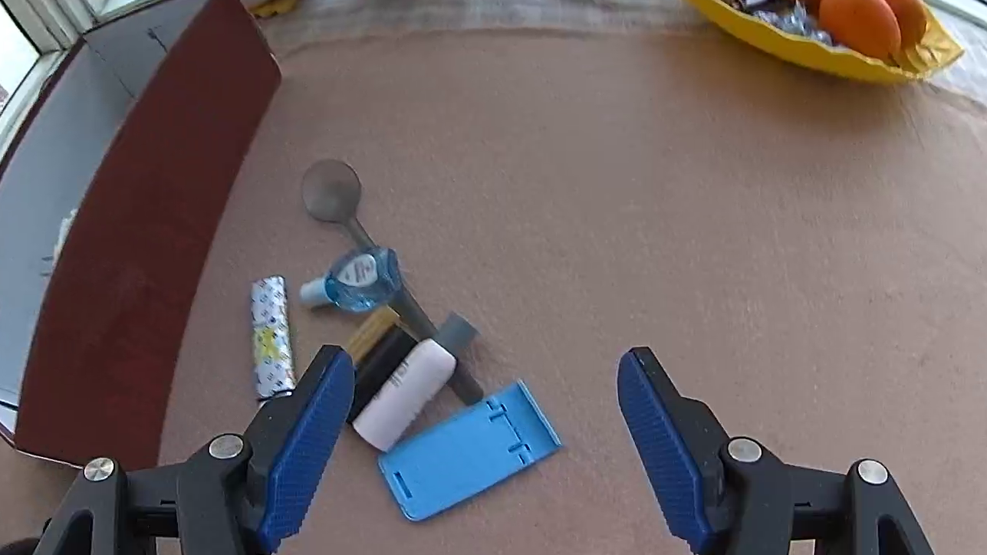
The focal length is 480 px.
Operator: What's the small blue bottle seen at [364, 280]'s width? Answer in a sentence.
Robot: The real width of the small blue bottle seen at [364, 280] is roughly 2.9 centimetres.
